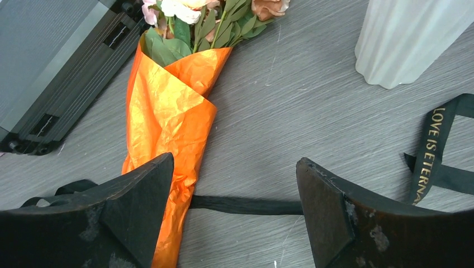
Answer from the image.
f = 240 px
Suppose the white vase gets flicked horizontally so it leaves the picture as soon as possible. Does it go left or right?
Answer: Right.
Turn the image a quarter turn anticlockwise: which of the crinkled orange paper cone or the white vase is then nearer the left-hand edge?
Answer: The white vase.
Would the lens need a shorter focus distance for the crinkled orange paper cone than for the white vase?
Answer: No.
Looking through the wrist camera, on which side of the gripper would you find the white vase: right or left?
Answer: Right.
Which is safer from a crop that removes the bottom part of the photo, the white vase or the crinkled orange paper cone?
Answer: The white vase.
